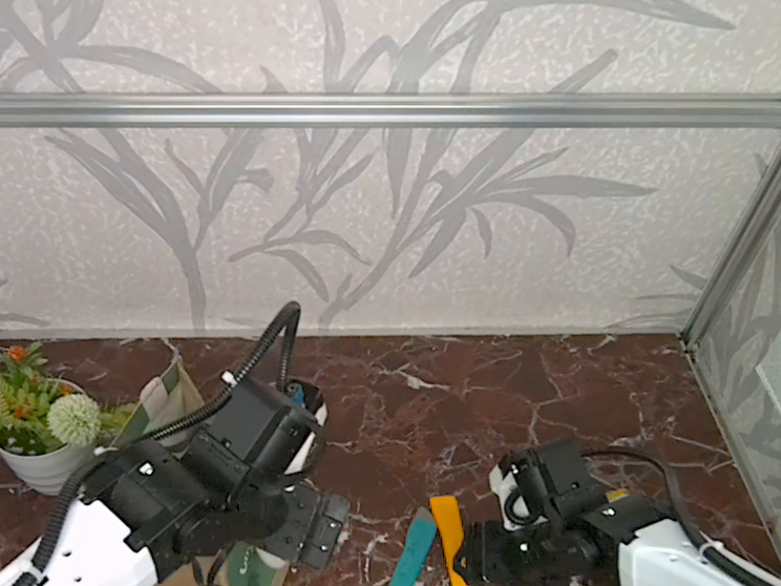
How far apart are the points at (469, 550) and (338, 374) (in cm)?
44.4
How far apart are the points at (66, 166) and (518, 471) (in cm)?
71.4
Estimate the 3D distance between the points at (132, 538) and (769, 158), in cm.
101.5
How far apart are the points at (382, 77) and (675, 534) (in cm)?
64.1
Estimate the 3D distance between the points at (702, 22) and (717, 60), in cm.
5.7
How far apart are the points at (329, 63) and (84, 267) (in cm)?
47.4
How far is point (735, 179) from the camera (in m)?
1.066
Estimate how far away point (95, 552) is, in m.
0.470
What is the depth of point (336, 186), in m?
1.070
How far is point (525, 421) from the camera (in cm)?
113.2
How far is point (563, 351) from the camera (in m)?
1.220
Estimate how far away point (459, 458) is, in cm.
109.1
